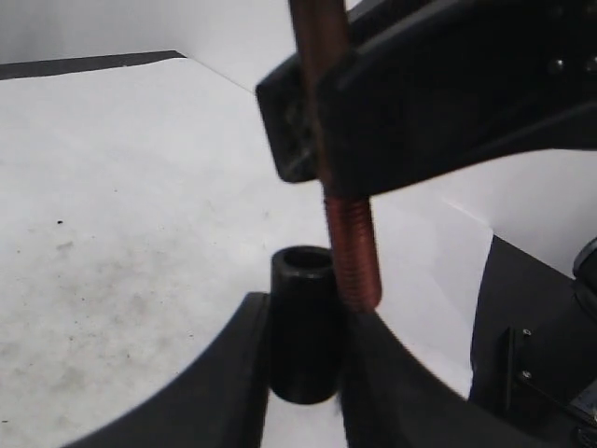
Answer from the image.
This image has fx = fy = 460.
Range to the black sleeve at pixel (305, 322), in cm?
11
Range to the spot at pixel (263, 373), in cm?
10
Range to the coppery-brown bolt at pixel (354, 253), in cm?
9
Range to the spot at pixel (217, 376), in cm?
8
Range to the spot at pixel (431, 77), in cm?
7
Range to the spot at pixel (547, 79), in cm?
8
